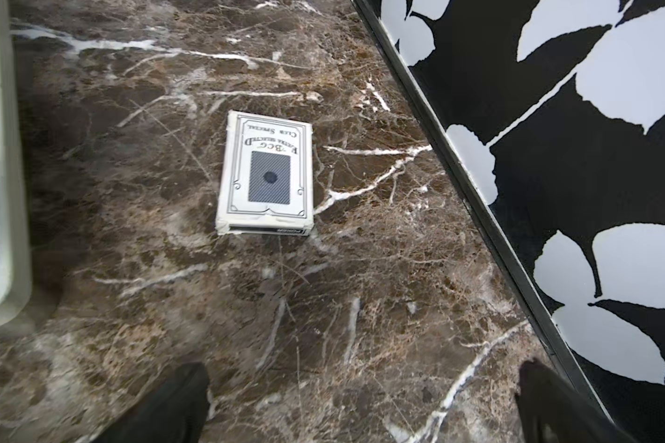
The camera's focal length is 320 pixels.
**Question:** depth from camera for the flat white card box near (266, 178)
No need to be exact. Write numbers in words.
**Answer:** Twenty-three centimetres

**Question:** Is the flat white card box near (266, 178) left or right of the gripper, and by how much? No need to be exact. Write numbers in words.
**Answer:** Seven centimetres to the left

